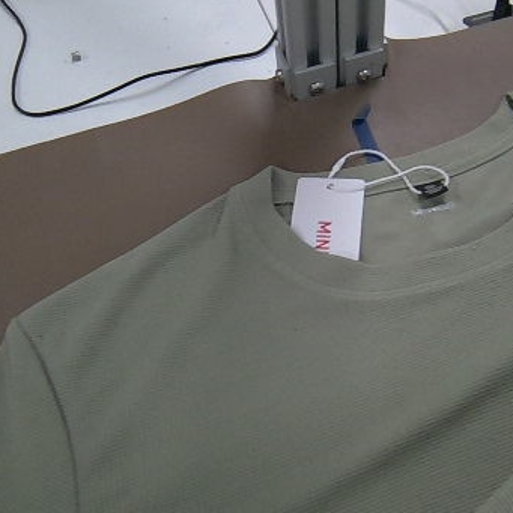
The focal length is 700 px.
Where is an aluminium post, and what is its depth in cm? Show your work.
Pixel: (330, 15)
Opposite edges: (277, 24), (384, 24)
Size in pixels = 384 - 277 = 107 px
Physical size: about 6.6 cm
Distance = focal length * physical size / size in pixels = 700 * 6.6 / 107 = 43.2 cm
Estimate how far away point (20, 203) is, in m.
0.421
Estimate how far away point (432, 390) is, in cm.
34.3
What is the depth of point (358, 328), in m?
0.363
